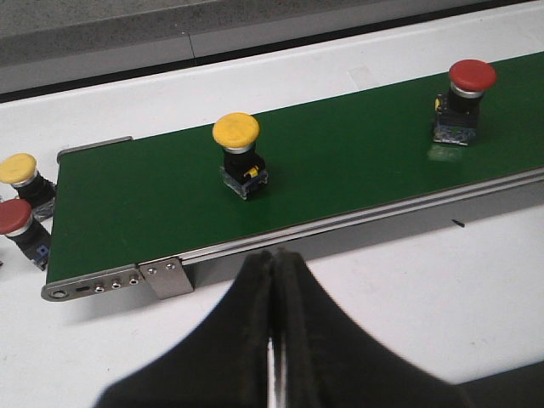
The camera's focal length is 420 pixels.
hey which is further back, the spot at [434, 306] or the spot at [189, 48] spot at [189, 48]
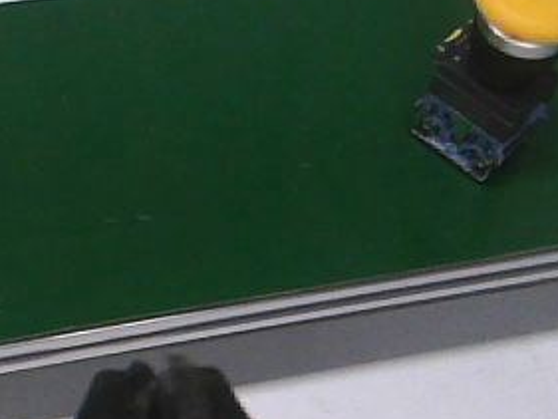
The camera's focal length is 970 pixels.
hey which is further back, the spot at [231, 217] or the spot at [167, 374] spot at [231, 217]
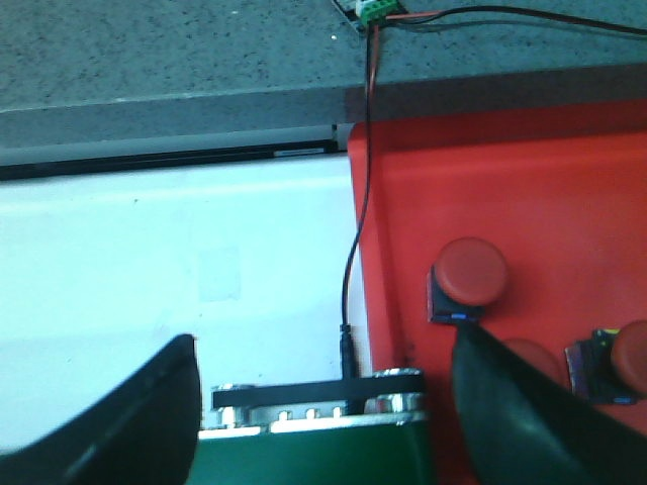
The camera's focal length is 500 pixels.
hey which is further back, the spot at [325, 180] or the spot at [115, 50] spot at [325, 180]
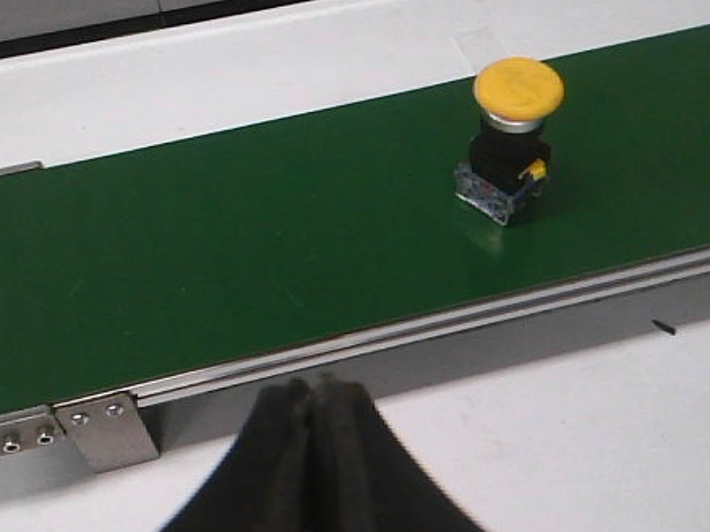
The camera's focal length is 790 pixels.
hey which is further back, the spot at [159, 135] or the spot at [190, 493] spot at [159, 135]
